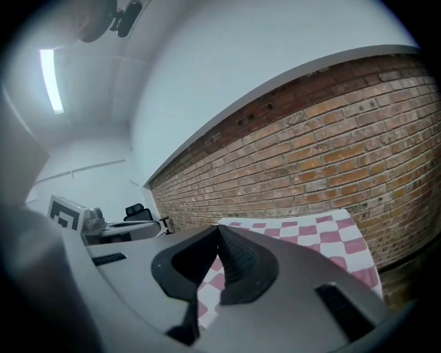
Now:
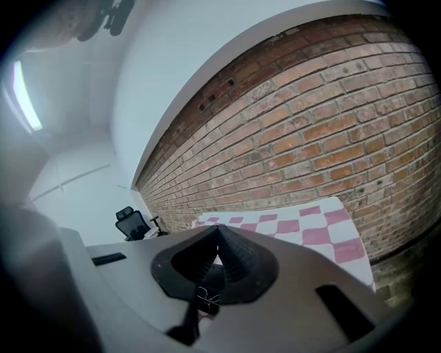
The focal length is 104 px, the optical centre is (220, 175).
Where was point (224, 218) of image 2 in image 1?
[246, 223]
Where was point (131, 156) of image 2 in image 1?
[153, 155]
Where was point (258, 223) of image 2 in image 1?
[280, 228]
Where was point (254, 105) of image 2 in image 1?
[288, 130]
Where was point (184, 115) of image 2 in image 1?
[220, 126]
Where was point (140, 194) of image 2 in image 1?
[152, 192]
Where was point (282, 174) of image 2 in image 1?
[304, 187]
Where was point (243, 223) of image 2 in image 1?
[266, 228]
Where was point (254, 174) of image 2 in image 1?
[280, 186]
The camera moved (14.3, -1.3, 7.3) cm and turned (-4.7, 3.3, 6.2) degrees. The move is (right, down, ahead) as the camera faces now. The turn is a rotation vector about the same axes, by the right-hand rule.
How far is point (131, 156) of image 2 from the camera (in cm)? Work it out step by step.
Match in image 1: (153, 155)
Lens distortion: too large to triangulate
Depth ≈ 100.3 cm
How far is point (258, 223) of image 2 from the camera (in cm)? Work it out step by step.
Match in image 1: (280, 228)
Lens distortion: too large to triangulate
Depth ≈ 43.0 cm
